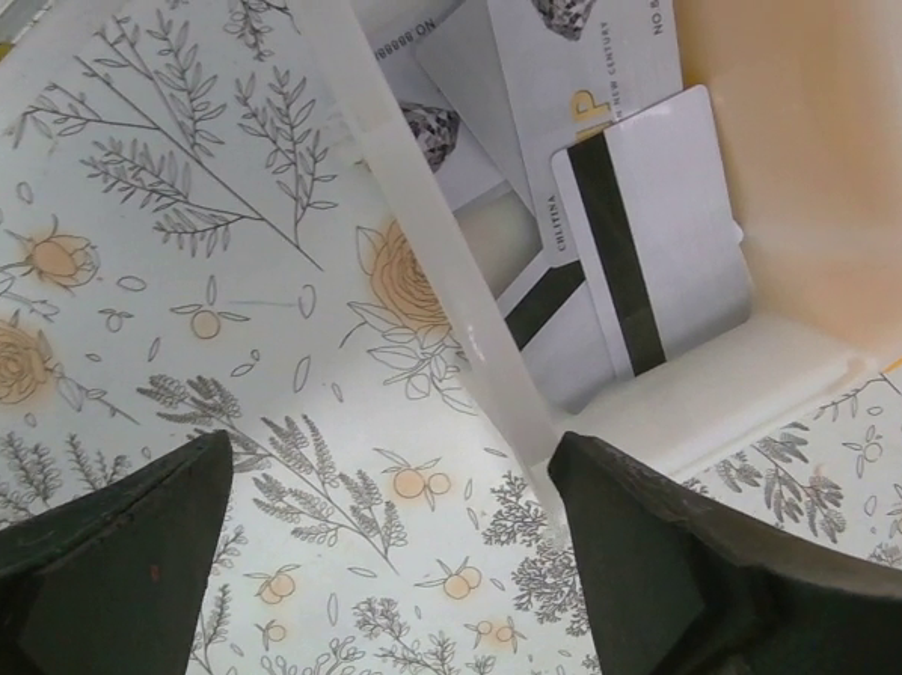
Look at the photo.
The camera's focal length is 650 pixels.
Should the end effector go left or right so it's aligned with the small bin located at [851, 82]?
Answer: right
Along the gripper's forward direction, how far do the fingertips have left to the small bin located at [851, 82] (centimeters)?
Answer: 6.4
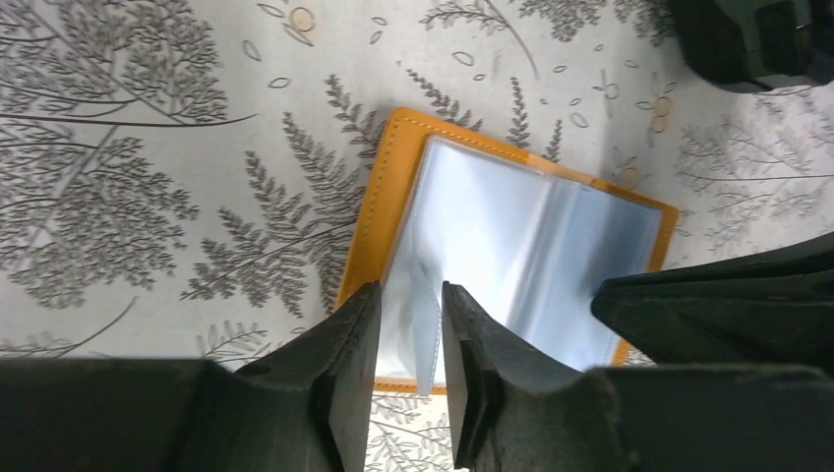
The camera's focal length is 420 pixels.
Should the end effector go left or right so it's aligned with the wallet located at [488, 220]?
Answer: right
Along the gripper's forward direction, how far do the fingertips have left to the wallet located at [488, 220] (centimeters)?
Answer: 3.4
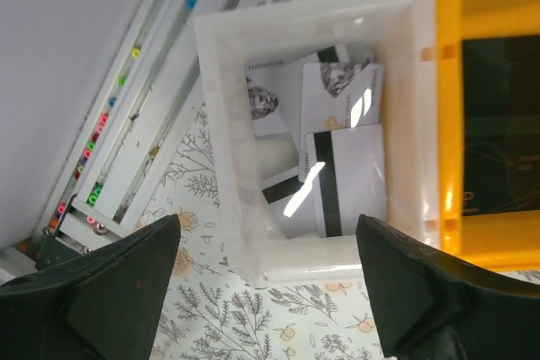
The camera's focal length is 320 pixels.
Should the end effector go left or right so it's aligned with the white box located at [241, 35]?
Answer: left
Along the gripper's forward direction, how far do the fingertips have left to the small bin located at [538, 239] (centimeters)?
Answer: 2.7
